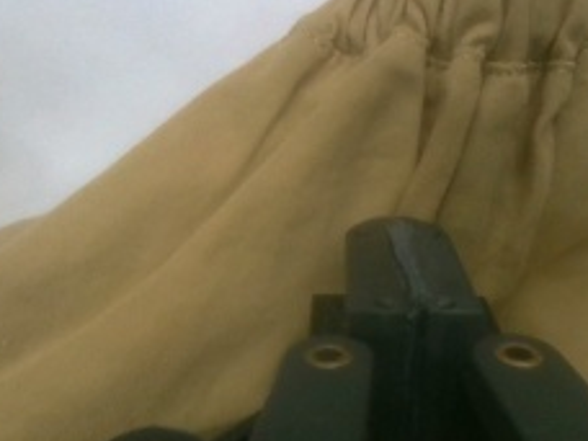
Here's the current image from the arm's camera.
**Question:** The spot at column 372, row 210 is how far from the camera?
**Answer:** 14.8 cm.

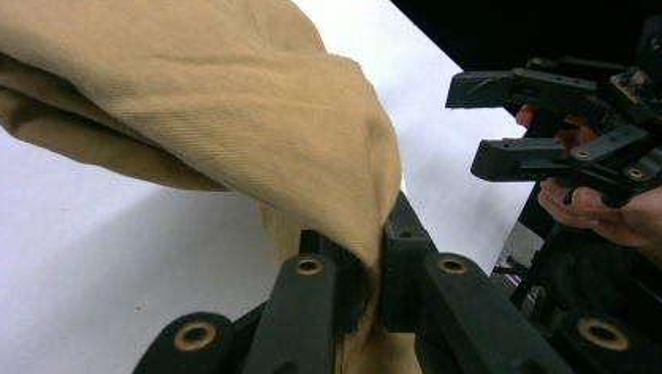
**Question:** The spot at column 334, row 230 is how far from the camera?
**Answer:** 8.3 cm.

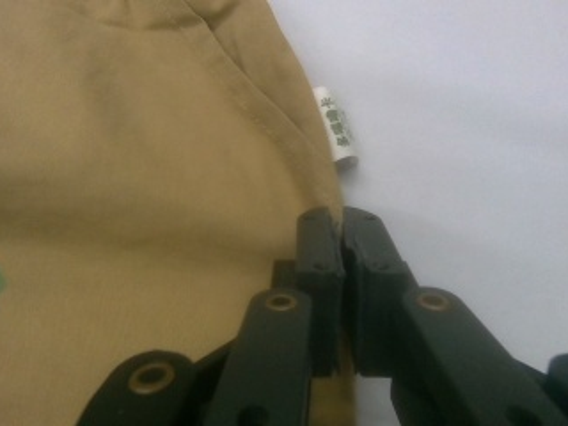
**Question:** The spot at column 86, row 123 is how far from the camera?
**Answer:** 11.3 cm.

